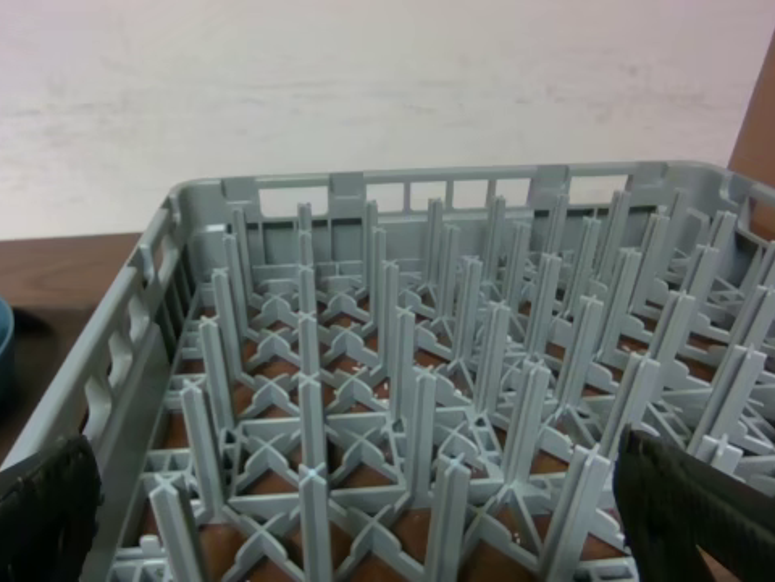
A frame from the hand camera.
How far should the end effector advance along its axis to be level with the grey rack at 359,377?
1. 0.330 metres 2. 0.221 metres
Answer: 2
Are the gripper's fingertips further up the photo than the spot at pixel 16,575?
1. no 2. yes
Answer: 2
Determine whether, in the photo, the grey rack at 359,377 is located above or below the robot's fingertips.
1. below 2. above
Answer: 2
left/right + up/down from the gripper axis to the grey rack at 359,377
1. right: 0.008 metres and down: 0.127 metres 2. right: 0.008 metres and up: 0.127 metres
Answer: 1
